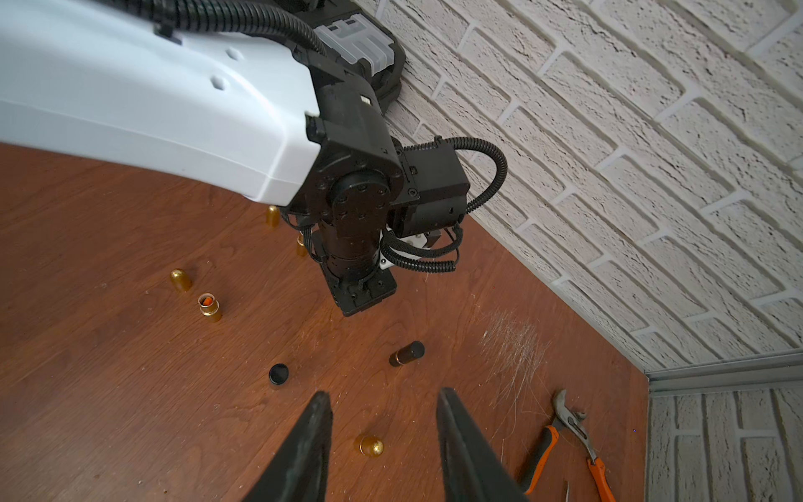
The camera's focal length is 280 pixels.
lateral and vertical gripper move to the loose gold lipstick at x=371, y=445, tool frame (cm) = left by 2.0; down by 24.1
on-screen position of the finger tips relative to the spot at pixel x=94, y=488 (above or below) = above
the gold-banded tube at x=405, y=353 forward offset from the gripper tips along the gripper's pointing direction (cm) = 21.1
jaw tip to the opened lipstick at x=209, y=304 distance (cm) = 31.5
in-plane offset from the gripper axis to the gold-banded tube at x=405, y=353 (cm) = right by 2.1; down by 19.4
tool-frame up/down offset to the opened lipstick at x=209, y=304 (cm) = down by 11.6
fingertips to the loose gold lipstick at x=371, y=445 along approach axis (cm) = 12.8
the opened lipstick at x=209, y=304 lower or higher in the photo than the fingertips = higher
